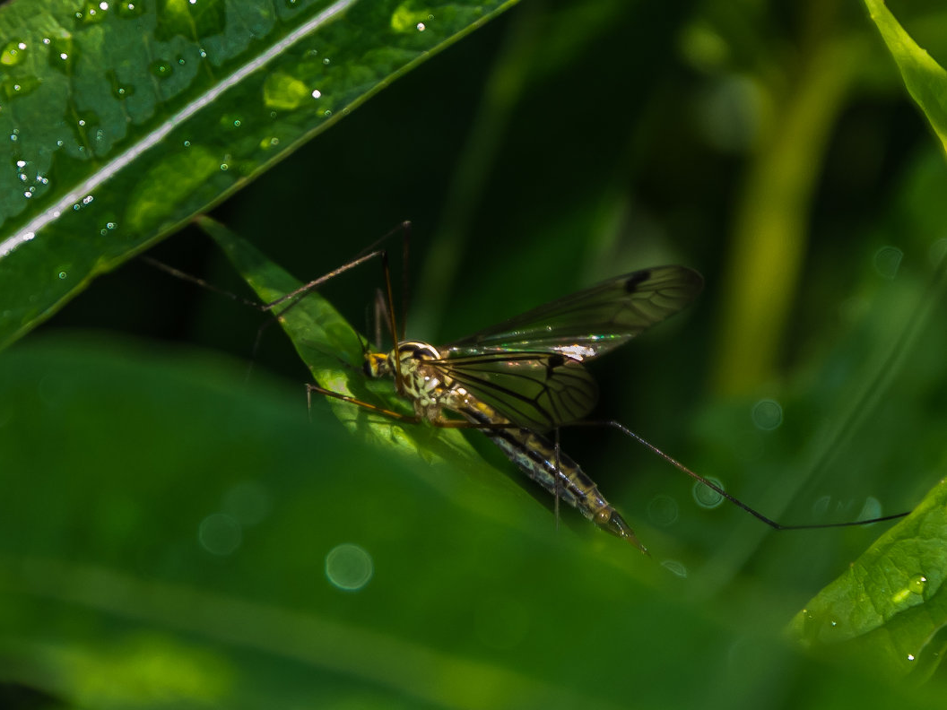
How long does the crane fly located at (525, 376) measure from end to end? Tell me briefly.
4.1 cm or so.
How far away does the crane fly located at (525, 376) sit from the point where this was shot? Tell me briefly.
About 8.0 cm from the camera.
